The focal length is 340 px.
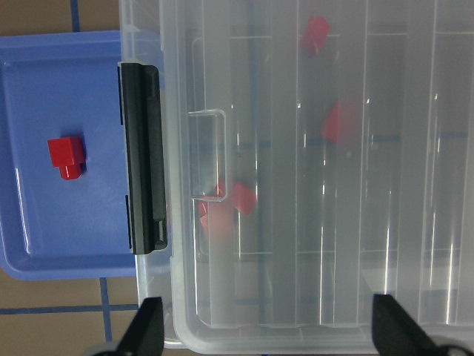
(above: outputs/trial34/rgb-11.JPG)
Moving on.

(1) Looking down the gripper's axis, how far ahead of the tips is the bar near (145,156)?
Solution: 15.8 cm
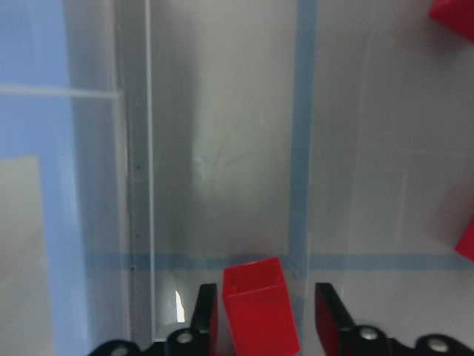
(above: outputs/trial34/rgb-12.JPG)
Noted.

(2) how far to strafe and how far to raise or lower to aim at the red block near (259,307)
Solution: Left: 0.3 cm, down: 0.4 cm
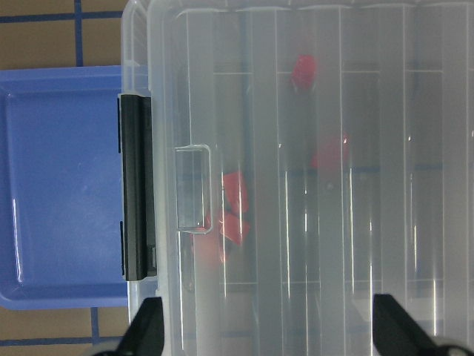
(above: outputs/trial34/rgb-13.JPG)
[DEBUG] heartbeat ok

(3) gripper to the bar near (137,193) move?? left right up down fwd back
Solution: Left: 10.8 cm, up: 2.7 cm, forward: 16.1 cm
